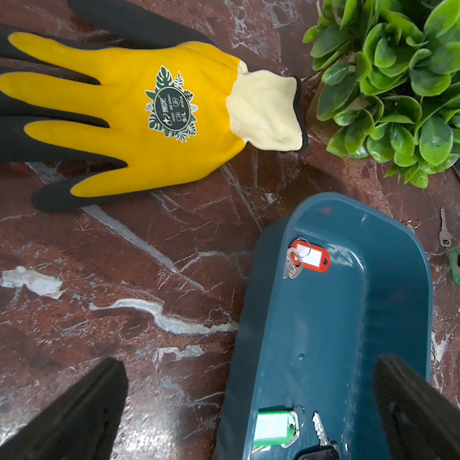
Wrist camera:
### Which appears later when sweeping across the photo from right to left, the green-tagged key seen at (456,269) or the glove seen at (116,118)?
the glove

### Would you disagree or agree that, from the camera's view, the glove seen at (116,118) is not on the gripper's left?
disagree

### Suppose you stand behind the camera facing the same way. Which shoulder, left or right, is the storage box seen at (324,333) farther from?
left

